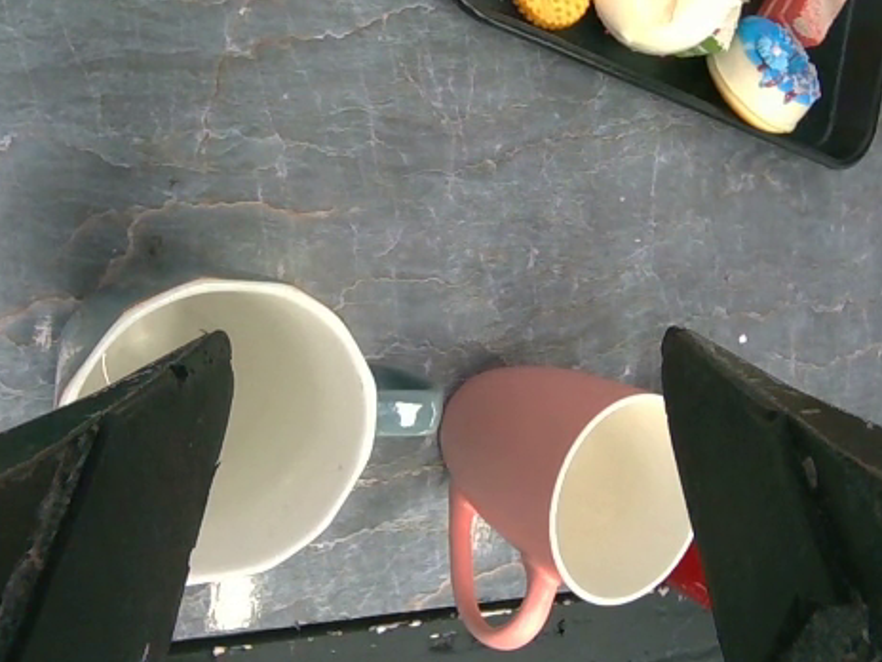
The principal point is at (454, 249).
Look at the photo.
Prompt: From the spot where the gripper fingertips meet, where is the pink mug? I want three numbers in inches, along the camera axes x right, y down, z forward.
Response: (1.6, 2.2, 4.8)

